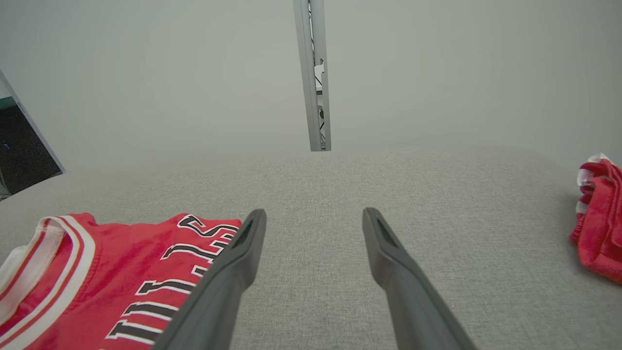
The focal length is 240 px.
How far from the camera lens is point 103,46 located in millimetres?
652

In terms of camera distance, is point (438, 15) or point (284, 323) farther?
point (438, 15)

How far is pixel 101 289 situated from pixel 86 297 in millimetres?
12

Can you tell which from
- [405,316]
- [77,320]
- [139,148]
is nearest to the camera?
[405,316]

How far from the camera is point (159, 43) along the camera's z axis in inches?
25.11

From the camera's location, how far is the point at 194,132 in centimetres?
76.4

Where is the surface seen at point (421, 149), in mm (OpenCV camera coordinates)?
(199, -79, 430)

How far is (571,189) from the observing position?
28.6 cm

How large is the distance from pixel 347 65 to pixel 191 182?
496mm

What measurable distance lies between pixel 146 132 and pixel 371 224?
2.988ft

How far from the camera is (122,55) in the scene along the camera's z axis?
660mm

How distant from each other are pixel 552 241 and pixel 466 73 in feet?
1.80

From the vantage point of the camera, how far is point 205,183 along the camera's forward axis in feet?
1.21

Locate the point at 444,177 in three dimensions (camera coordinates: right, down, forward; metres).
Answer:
(0.183, -0.022, 0.328)

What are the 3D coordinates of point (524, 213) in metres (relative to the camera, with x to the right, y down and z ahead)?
(0.232, 0.022, 0.255)

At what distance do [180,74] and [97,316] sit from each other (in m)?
0.70

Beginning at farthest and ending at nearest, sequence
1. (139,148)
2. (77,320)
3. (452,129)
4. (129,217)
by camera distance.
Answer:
(139,148) > (452,129) > (129,217) > (77,320)

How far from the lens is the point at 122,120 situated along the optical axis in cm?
76.7

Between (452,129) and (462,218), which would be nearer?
(462,218)

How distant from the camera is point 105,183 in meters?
0.43

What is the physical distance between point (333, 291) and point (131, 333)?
0.14 m

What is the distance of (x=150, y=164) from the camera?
503 millimetres

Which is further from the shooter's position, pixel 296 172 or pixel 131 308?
pixel 296 172
